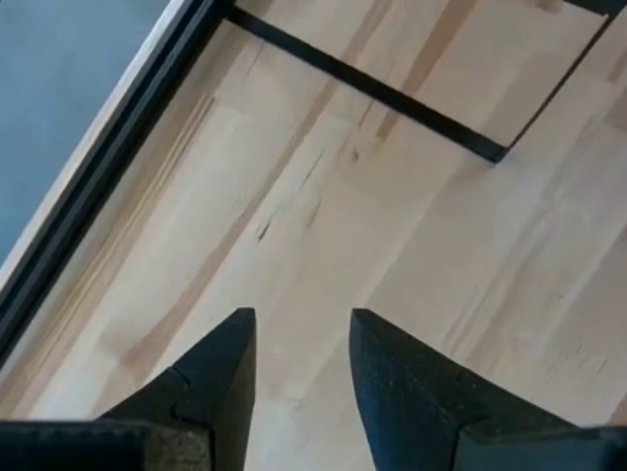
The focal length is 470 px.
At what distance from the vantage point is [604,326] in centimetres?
26.2

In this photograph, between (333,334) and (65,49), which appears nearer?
(333,334)

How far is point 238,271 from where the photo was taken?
0.965ft

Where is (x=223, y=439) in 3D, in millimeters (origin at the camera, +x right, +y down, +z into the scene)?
(-13, 29, 64)

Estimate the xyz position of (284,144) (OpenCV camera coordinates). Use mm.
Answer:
(-19, -58, 302)

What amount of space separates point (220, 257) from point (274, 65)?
0.131 metres

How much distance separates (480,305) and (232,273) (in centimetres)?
14.7

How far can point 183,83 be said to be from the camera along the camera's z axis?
1.045ft

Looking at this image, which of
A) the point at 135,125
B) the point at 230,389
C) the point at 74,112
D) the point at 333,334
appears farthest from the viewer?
the point at 74,112

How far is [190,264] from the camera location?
0.299m

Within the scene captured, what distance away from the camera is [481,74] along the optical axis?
29.1 cm

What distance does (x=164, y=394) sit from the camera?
0.063 meters

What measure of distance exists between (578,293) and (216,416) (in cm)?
25.8

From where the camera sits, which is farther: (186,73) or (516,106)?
(186,73)

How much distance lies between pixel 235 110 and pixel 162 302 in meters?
0.135

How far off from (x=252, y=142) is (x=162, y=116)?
0.069 meters

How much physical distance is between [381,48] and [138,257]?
207mm

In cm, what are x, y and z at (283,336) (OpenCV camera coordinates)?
(-1.9, 6.2, 28.4)

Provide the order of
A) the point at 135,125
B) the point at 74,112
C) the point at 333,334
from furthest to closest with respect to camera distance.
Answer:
1. the point at 74,112
2. the point at 135,125
3. the point at 333,334

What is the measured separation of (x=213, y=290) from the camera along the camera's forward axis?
0.967ft

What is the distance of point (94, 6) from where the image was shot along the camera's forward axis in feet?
4.474

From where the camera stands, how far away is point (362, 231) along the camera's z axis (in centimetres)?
28.7
